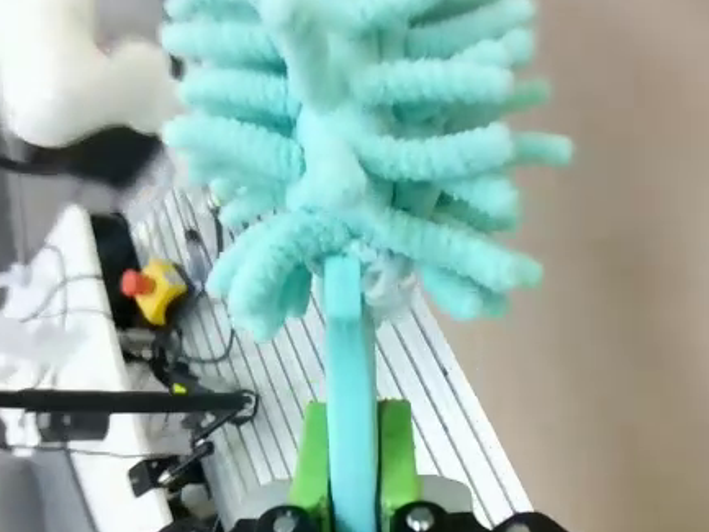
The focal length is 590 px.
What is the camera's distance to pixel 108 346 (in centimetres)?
88.0

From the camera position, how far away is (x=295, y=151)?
103mm

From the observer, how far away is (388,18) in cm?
9.6

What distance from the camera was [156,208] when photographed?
1.036 m

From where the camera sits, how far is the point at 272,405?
79.9 cm

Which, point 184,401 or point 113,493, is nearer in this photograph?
point 184,401

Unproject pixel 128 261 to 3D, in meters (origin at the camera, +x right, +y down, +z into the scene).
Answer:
(-0.425, -0.010, 1.060)

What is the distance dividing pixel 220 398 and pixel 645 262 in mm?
473

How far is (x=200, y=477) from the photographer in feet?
2.741

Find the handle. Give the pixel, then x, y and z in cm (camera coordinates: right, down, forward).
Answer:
[351, 364], at (-0.1, 1.8, 11.0)

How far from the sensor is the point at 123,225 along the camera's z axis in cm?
111.3

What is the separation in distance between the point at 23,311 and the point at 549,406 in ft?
3.207

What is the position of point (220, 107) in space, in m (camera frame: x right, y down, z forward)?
(-0.026, -0.031, 0.110)

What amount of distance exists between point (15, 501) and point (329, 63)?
1.082m

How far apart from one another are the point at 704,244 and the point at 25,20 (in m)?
0.739

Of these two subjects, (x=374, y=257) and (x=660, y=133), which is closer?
(x=374, y=257)

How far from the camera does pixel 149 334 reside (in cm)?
95.0

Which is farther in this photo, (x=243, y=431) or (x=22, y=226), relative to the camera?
(x=22, y=226)
